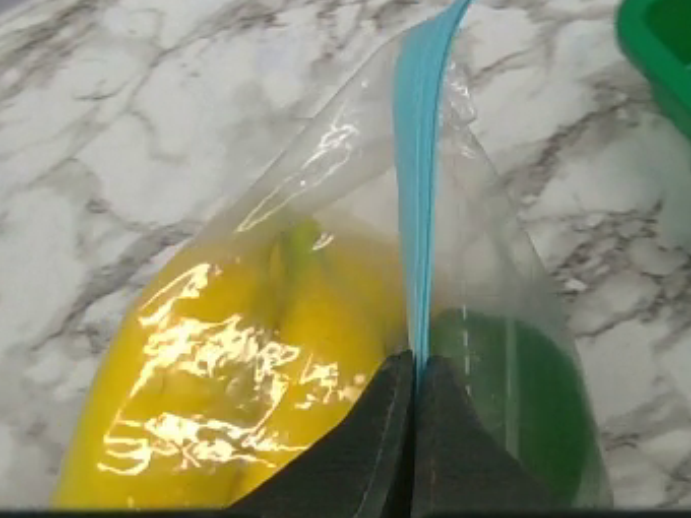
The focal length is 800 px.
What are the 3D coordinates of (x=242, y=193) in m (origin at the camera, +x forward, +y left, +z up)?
(0.411, 0.050, 0.032)

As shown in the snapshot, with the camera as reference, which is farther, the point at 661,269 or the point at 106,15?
the point at 106,15

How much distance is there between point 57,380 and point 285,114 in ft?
0.575

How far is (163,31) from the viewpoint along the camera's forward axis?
475 mm

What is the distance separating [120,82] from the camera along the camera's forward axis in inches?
18.59

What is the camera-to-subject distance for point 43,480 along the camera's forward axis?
0.398m

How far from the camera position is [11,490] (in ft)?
1.319

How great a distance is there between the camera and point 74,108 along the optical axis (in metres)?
0.477

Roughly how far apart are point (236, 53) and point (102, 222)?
11.6 centimetres

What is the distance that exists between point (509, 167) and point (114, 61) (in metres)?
0.245

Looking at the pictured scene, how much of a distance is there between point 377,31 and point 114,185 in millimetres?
162

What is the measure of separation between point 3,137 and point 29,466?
0.194 m

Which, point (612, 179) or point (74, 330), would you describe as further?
point (74, 330)

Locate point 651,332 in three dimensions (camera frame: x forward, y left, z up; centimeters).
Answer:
(32.2, -12.9, -3.1)

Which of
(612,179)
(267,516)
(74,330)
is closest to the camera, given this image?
(267,516)

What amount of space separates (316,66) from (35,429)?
230mm

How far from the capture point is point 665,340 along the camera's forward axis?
0.318 m

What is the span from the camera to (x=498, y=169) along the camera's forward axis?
1.214 feet

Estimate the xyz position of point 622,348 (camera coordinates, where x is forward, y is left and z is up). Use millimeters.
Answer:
(323, -117, -38)

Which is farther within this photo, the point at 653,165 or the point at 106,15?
the point at 106,15

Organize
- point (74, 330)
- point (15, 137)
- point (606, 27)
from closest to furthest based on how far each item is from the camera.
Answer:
point (606, 27), point (74, 330), point (15, 137)

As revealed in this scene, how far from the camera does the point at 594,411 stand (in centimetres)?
31.9

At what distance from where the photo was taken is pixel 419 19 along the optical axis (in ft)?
1.372
